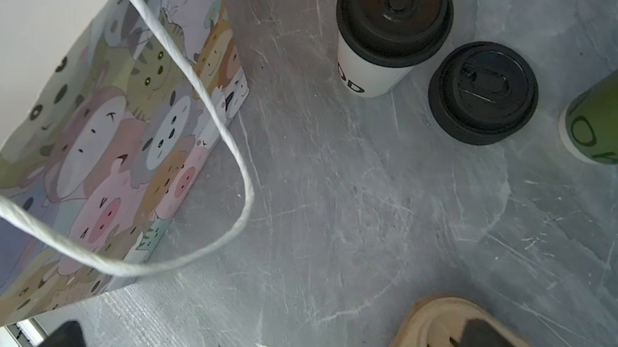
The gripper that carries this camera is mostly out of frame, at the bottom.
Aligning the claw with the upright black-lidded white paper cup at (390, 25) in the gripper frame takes 90 millimeters right and 18 millimeters up.
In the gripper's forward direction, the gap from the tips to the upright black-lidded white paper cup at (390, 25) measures 220 millimeters.
